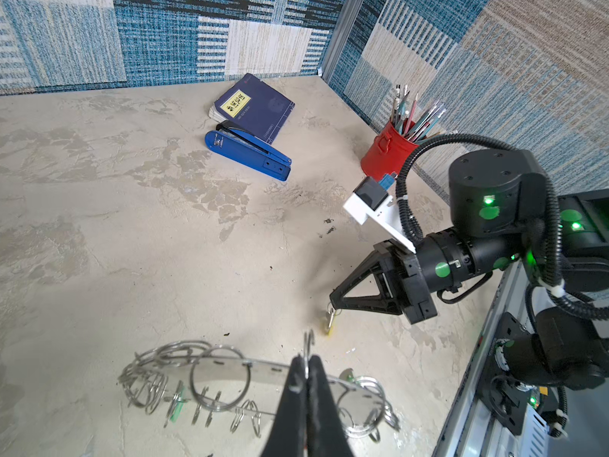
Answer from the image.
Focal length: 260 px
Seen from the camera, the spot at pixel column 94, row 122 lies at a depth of 39 cm.
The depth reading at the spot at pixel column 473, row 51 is 56 cm.
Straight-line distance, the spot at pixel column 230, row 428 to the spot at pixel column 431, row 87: 76 cm.
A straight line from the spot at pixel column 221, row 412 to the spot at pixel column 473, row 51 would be 77 cm long.
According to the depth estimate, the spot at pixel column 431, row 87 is 64 cm from the camera.
